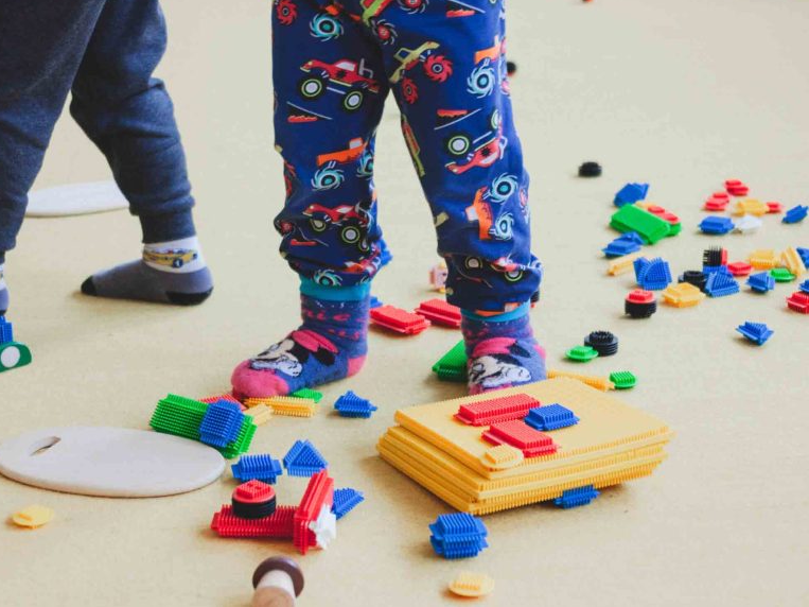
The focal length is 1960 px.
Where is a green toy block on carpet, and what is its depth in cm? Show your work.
Pixel: (191, 423)
Endpoints: (154, 409), (251, 441)
Size in the image = √((251 - 154)² + (441 - 409)²) = 102 px
Real size ≈ 8.0 cm
Depth = focal length × real size / size in the image = 1960 × 8.0 / 102 = 153.7 cm
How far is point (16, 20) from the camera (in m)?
1.588
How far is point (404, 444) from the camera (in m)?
1.461
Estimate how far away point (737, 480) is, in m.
1.431
